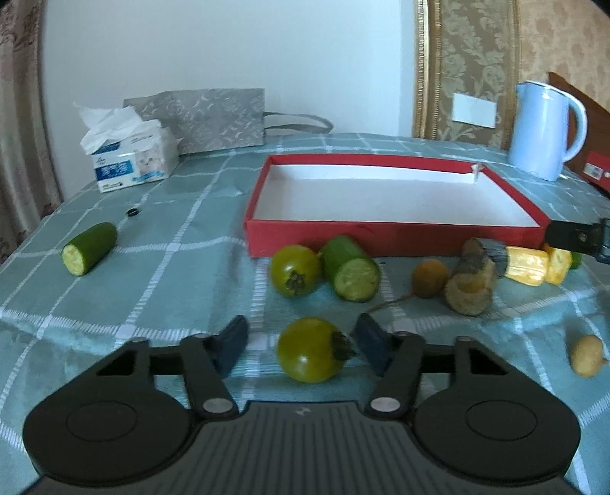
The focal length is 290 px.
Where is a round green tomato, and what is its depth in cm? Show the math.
Position in the image: (295, 269)
Edge pixels: (269, 273), (320, 267)
Size in pixels = √((320 − 269)² + (273 − 267)²) = 51 px
Physical size ≈ 3.3 cm
Depth = focal length × physical size / size in pixels = 290 × 3.3 / 51 = 18.8 cm
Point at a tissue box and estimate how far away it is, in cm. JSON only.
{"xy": [145, 157], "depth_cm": 37.3}
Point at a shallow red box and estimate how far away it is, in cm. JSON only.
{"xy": [399, 205], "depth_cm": 30.6}
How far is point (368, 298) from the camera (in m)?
0.185
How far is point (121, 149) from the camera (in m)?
0.359
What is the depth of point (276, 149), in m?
0.506
